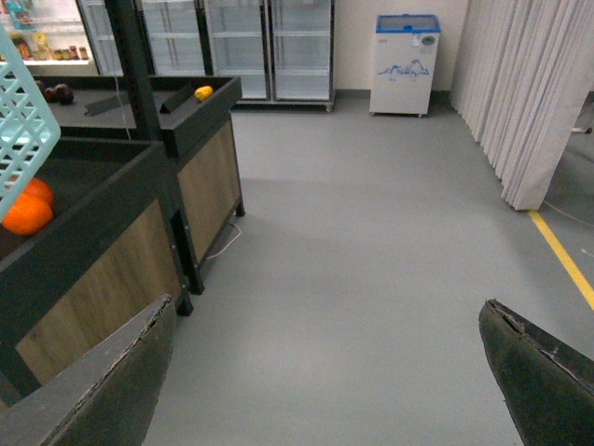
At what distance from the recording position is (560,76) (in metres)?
1.429

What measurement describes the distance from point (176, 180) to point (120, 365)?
115.9 cm

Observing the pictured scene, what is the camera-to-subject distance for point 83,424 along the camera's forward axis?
0.064 m

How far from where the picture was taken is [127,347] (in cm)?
7.6

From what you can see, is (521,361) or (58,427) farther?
(521,361)

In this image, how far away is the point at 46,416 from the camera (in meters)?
0.060

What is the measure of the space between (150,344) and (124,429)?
1.7 cm

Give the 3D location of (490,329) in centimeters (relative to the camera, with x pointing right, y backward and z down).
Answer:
(5.0, -9.5, 2.8)

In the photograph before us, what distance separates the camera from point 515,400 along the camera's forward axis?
85 millimetres

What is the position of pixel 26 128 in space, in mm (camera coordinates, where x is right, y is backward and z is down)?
(-301, -411, -106)

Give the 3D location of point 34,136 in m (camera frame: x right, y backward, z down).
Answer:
(-0.309, -0.433, -0.101)

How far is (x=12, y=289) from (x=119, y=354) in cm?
68.9

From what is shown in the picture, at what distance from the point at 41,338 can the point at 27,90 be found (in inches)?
20.83

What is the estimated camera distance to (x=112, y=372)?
0.070 m

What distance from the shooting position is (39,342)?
702 mm

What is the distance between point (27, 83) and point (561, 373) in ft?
1.587

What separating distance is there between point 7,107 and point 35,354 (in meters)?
0.520

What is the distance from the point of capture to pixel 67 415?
6.0 centimetres

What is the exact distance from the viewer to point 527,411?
0.268 ft
